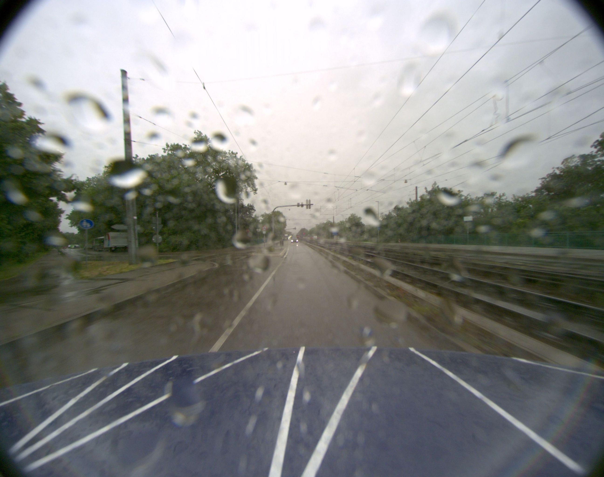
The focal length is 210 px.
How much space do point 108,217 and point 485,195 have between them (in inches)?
3378

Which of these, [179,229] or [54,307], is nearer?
[54,307]

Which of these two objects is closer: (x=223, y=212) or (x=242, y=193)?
(x=223, y=212)

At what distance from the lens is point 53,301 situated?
5832 millimetres

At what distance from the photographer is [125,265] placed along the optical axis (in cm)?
1463

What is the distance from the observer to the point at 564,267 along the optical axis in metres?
8.40

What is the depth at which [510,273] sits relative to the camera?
8262 mm

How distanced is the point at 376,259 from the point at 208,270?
10.2 metres

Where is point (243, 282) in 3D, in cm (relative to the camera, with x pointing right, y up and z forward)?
(-234, -161, 826)

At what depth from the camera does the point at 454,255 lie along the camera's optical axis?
13189 millimetres

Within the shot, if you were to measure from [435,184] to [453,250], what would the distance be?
78.6 feet

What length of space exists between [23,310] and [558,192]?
55.2 meters

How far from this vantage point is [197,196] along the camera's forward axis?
1270 inches

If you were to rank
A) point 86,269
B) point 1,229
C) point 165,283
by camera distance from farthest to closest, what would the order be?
point 86,269 → point 1,229 → point 165,283

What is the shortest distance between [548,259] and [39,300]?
21.5 metres

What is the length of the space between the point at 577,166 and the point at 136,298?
4975 centimetres

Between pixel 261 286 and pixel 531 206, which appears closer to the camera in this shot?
pixel 261 286

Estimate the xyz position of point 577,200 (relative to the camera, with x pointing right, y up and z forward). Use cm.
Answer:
(3487, 514, 2695)

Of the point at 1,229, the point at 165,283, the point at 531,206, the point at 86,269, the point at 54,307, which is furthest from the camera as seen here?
the point at 531,206

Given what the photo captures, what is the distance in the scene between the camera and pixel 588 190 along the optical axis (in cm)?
2431

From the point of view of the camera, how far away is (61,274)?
11.3m

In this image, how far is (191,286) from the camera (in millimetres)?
7742

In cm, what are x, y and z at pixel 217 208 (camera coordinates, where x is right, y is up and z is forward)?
(-1400, 531, 3444)
